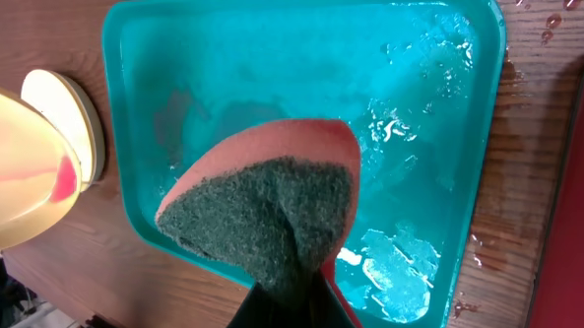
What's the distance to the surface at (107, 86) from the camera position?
Depth: 394 mm.
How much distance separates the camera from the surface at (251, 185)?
Close to 76 mm.
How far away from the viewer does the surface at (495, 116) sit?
That's 219 mm.
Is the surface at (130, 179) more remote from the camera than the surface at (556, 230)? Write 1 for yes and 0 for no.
1
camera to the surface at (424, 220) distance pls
Roughly 259 mm from the viewpoint.
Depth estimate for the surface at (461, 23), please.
214 mm, roughly.
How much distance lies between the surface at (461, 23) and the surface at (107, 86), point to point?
About 388 mm.
